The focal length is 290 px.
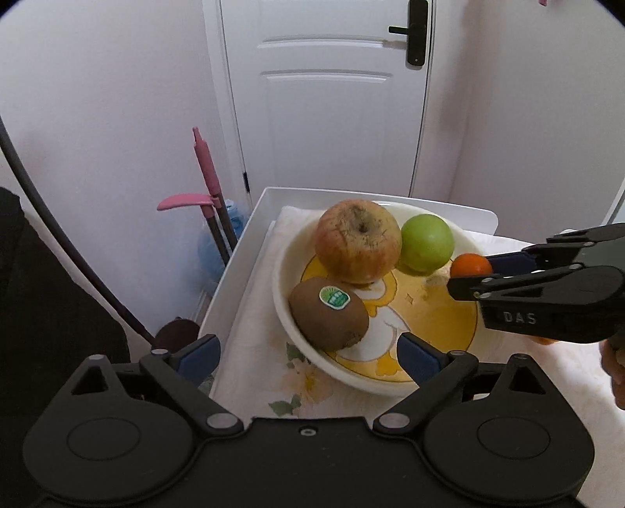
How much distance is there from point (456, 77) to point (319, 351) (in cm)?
109.4

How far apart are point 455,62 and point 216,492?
1184mm

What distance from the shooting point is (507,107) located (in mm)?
598

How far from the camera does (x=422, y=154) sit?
3.491 feet

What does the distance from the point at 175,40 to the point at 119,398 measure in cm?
101.3

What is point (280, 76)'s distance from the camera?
0.91 meters

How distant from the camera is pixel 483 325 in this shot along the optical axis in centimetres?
21.0

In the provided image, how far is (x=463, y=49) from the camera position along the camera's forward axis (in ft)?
2.27

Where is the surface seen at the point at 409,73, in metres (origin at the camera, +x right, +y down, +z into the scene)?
(0.362, -0.710, 0.822)

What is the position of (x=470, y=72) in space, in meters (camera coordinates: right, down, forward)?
(0.587, -0.723, 0.751)

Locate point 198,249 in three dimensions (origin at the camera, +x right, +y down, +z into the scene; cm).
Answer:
(-40.3, -7.8, 101.2)

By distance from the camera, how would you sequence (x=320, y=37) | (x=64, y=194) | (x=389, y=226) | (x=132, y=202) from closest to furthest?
(x=389, y=226) → (x=64, y=194) → (x=132, y=202) → (x=320, y=37)

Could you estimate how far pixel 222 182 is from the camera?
1.18 m

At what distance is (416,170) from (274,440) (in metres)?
1.26

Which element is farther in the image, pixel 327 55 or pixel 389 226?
pixel 327 55

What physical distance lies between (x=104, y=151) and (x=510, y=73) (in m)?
1.09

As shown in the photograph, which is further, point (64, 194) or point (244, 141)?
point (244, 141)

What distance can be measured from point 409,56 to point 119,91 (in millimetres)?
905

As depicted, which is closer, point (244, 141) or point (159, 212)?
point (159, 212)

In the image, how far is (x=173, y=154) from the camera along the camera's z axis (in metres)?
0.80

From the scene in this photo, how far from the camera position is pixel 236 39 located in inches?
31.43

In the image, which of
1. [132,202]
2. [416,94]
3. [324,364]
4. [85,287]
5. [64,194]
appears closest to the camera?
[324,364]

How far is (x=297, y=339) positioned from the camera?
18.7 centimetres
